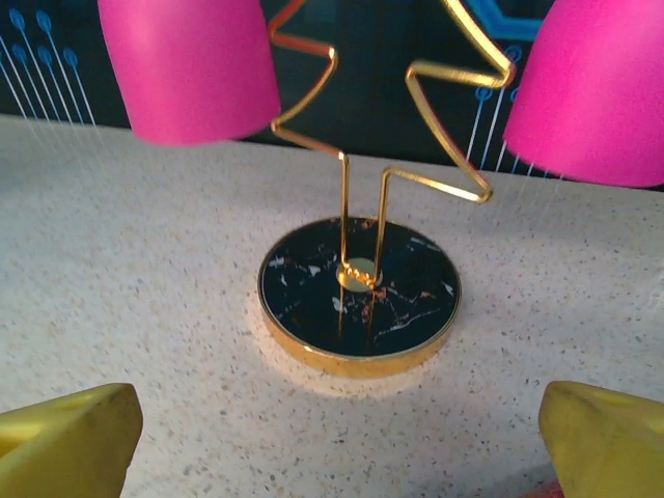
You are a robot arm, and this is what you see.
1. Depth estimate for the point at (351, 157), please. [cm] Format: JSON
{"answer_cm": 49.3}
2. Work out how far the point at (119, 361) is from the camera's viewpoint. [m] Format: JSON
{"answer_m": 0.275}
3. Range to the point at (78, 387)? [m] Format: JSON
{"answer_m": 0.260}
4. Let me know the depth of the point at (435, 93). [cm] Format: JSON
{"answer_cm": 44.4}
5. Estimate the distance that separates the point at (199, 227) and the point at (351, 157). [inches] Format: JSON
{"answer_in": 8.1}
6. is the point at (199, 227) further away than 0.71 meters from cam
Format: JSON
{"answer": false}
